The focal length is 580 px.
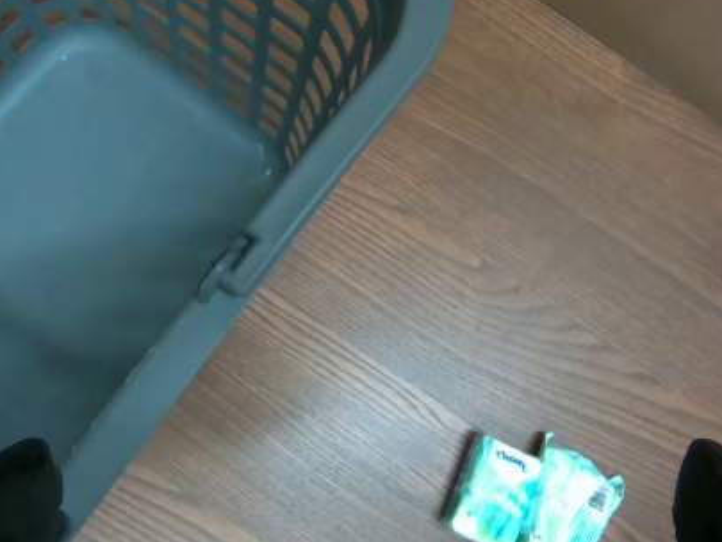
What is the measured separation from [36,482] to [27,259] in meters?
0.394

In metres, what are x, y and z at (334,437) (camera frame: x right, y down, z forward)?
(-0.021, 0.130, 0.453)

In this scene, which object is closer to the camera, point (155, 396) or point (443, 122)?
point (155, 396)

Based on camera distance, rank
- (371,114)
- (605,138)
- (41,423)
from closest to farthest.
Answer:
1. (371,114)
2. (41,423)
3. (605,138)

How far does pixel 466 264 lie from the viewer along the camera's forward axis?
49.7cm

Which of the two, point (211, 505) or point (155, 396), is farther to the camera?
point (211, 505)

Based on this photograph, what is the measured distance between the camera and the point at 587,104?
0.545m

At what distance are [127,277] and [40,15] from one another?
0.672 ft

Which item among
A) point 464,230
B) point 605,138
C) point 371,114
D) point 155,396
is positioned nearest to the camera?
point 155,396

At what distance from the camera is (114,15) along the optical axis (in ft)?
1.420

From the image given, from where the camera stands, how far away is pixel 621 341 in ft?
1.662

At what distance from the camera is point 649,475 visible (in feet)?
0.296

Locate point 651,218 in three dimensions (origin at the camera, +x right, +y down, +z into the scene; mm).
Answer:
(265, -48, 534)

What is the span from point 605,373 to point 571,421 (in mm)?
52

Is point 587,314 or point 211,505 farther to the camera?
point 587,314

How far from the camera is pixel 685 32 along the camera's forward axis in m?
0.509

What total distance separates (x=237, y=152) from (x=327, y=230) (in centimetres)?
9.6

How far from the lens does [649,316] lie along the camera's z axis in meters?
0.515

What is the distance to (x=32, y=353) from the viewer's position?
415mm

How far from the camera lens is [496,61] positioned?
0.538m

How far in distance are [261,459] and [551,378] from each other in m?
0.247

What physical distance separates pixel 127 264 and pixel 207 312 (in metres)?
0.288

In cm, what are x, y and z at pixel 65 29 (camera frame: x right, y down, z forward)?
(-23.2, -18.9, 44.3)
